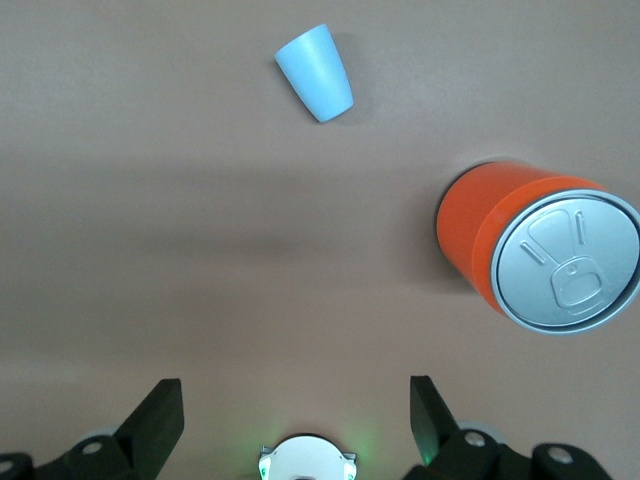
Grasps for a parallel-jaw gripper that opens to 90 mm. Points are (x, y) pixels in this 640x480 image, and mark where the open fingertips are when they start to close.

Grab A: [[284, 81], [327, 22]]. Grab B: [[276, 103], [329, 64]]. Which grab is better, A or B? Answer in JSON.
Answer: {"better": "A", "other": "finger_hits_object"}

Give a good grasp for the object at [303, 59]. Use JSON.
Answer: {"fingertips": [[289, 91], [346, 56]]}

